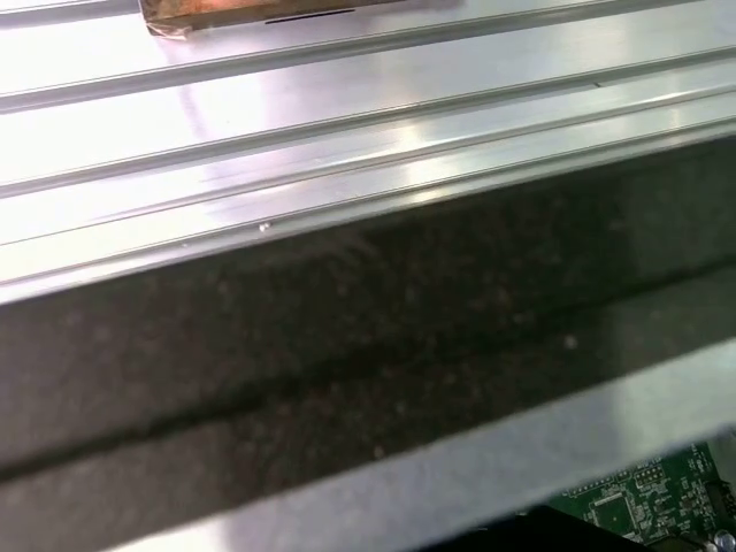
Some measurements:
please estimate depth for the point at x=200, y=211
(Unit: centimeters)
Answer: Close to 19.7 cm.
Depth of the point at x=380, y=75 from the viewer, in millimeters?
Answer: The depth is 217 mm.
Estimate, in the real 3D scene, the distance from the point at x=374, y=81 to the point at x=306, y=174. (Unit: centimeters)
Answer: Close to 5.7 cm.
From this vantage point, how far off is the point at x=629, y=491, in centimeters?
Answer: Close to 17.9 cm.
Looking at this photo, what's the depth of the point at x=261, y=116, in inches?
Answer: 8.1 in from the camera.
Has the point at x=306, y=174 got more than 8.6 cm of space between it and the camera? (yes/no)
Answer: Yes
